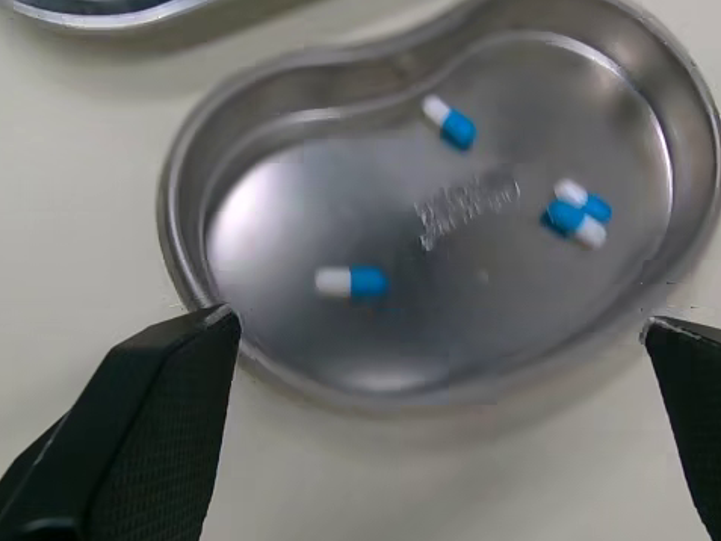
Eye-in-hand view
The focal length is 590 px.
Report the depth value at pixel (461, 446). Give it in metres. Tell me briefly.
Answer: The depth is 0.169 m.
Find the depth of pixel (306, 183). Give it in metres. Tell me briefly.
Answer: Looks like 0.193 m.
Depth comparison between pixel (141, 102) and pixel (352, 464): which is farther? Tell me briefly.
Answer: Pixel (141, 102).
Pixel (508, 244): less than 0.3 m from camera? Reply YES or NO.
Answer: YES
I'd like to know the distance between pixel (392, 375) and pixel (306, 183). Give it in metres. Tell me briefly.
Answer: Close to 0.069 m.
